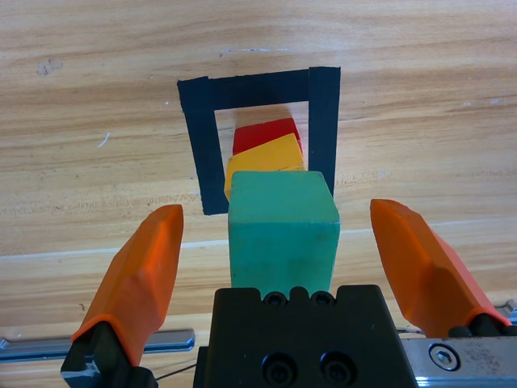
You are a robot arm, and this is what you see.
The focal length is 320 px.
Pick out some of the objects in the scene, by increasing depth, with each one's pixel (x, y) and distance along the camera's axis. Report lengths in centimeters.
- metal rail: [470, 362]; 6.5 cm
- green block: [284, 226]; 10.9 cm
- yellow block: [283, 153]; 16.0 cm
- red block: [245, 138]; 19.8 cm
- black tape square: [200, 97]; 20.5 cm
- metal rail: [170, 341]; 32.1 cm

